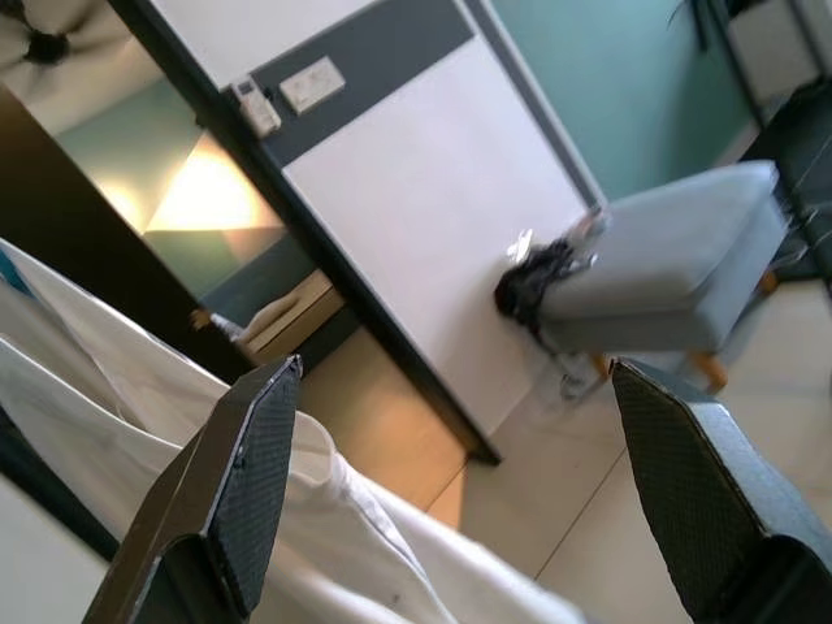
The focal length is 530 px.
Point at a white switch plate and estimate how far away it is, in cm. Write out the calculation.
Location: (310, 85)
Opposite edges: (303, 69), (322, 100)
Size in the image = √((322 - 303)² + (100 - 69)²) = 36 px
Real size ≈ 8.0 cm
Distance = focal length · real size / size in the image = 530 · 8.0 / 36 = 117.8 cm
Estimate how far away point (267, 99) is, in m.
1.164
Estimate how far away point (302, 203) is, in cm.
120.2
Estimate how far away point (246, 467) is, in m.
0.079
